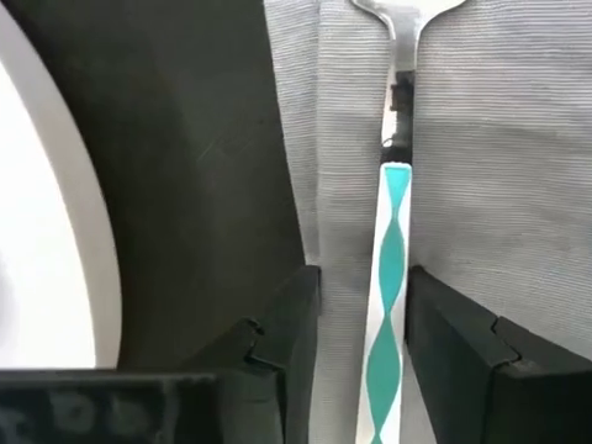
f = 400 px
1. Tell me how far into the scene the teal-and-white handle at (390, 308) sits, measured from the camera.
9.5 centimetres.
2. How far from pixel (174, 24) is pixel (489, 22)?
Looks like 7.3 centimetres.
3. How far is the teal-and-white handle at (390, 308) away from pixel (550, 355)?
Straight line: 4.0 centimetres.
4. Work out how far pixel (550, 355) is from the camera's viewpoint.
Maybe 5.9 centimetres.
